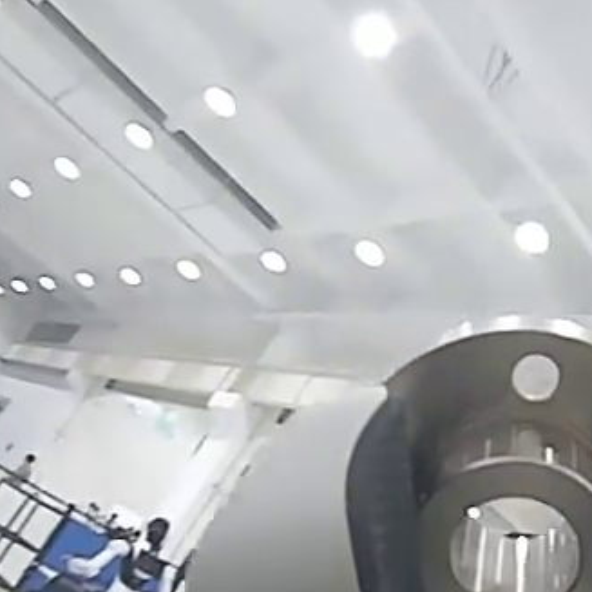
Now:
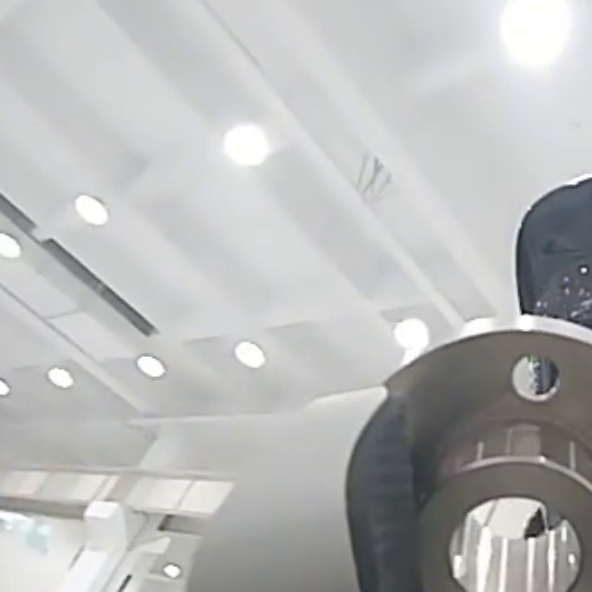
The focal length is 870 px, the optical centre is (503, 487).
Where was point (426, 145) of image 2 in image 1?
[557, 38]
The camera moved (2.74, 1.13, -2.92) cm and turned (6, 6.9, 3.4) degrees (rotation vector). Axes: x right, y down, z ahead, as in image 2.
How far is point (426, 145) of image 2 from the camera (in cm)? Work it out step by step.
In image 1: (557, 38)
Lens distortion: too large to triangulate
Depth: about 536.3 cm
